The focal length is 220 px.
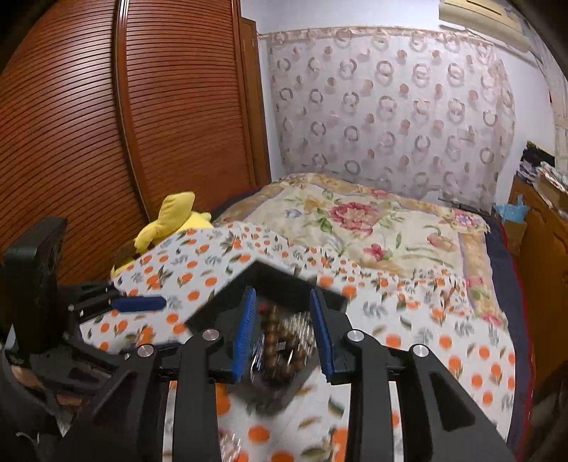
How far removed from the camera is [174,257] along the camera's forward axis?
0.394 meters

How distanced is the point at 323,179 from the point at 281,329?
1.252 meters

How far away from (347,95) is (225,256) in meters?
1.864

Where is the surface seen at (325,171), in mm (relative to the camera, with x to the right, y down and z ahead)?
(418, -683, 2069)

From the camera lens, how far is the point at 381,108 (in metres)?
1.466

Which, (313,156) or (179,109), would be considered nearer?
(179,109)

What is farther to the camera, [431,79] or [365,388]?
[431,79]

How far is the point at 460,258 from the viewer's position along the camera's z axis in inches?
26.87

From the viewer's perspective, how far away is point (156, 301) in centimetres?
19.2

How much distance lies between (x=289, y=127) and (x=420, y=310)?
7.034ft

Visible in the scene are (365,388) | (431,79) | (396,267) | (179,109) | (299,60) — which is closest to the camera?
(365,388)

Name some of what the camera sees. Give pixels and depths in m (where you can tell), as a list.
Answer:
- brown bracelet [275,329]
- box [280,272]: 0.260 m
- slatted wooden wardrobe [106,124]

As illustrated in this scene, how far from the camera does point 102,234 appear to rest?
64.2 cm

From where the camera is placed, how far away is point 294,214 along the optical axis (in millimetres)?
1050

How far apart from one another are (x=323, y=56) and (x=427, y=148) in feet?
3.987

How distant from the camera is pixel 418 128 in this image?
138.7 centimetres

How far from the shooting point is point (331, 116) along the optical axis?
1731 mm

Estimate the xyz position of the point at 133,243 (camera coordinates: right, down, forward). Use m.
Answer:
(-0.419, 0.009, 0.511)
